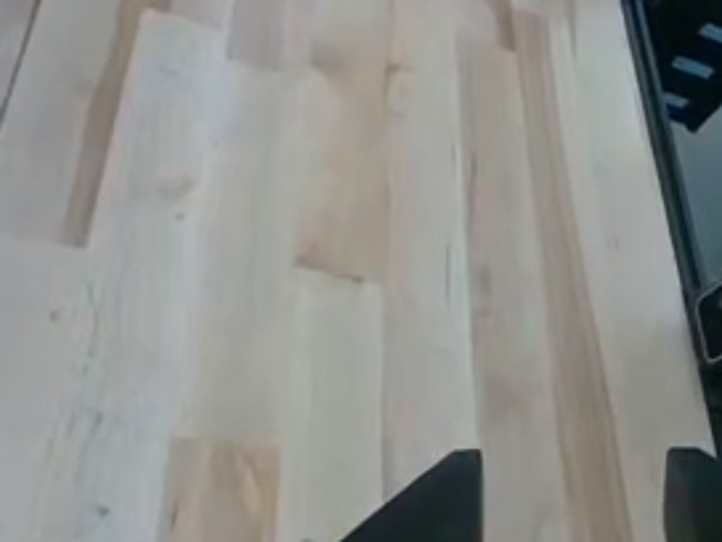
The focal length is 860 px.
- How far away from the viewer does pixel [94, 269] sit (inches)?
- Roughly 15.0 inches.
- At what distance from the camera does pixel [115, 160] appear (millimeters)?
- Somewhere near 416 millimeters.
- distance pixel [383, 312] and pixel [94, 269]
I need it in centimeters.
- My estimate is 12.7 centimeters.
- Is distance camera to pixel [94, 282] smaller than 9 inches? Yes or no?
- no
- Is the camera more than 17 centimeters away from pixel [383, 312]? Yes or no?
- yes
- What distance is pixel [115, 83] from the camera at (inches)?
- It's 17.4 inches away.
